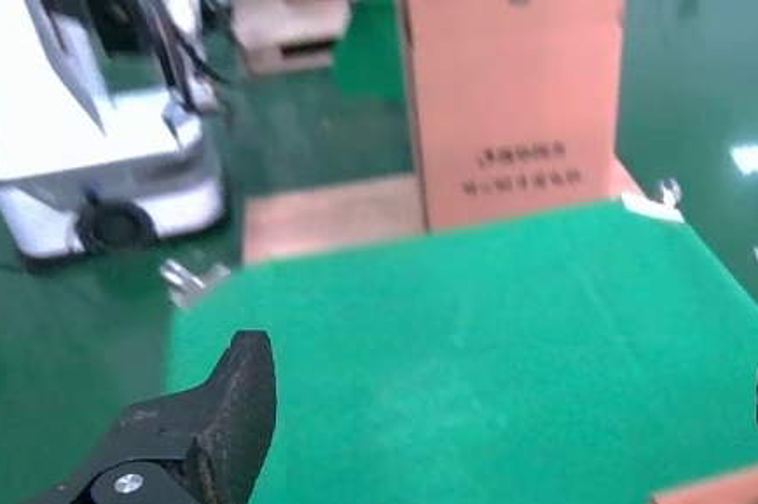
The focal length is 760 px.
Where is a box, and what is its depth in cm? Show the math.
Pixel: (512, 61)
Opposite edges: (405, 82), (620, 56)
Apparent size = √((620 - 405)² + (82 - 56)²) = 217 px
Actual size ≈ 40.4 cm
Depth = focal length × actual size / apparent size = 760 × 40.4 / 217 = 141.5 cm
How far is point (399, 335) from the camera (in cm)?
76.9
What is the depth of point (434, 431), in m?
0.667
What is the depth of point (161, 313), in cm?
189.3
